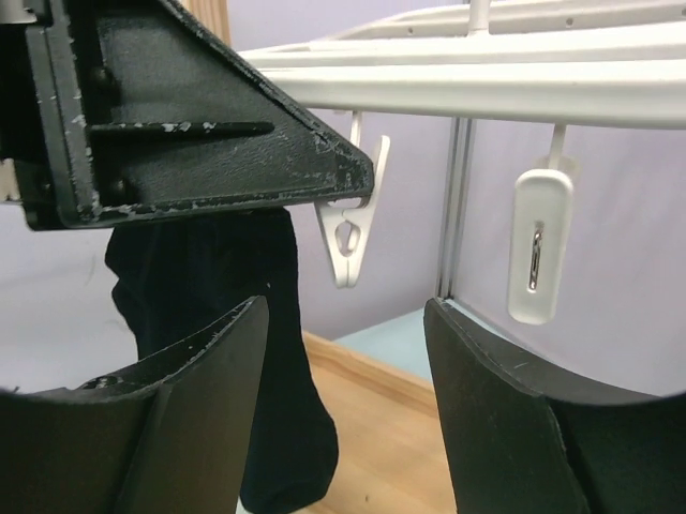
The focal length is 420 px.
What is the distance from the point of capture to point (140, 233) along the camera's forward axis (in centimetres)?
20.8

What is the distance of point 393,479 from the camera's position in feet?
1.645

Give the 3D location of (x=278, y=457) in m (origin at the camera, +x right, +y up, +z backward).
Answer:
(-0.040, -0.113, -0.238)

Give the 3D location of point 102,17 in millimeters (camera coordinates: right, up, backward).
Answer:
(-72, 71, -121)

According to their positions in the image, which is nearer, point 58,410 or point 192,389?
point 58,410

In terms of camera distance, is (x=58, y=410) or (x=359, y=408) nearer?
(x=58, y=410)

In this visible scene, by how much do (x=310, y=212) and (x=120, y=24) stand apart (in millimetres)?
558

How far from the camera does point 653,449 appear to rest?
44 millimetres

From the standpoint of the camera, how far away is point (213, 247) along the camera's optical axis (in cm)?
20.6

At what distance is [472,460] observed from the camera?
0.318 feet

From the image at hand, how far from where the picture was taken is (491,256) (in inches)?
30.57

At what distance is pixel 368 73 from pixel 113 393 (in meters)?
0.120

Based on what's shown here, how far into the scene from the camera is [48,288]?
20.98 inches

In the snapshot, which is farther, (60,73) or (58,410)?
(60,73)

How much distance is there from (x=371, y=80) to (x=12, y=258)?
0.549m

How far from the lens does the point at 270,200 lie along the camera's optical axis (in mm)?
136

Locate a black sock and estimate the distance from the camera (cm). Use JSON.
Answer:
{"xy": [285, 396], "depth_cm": 23.1}

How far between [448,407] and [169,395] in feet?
0.256
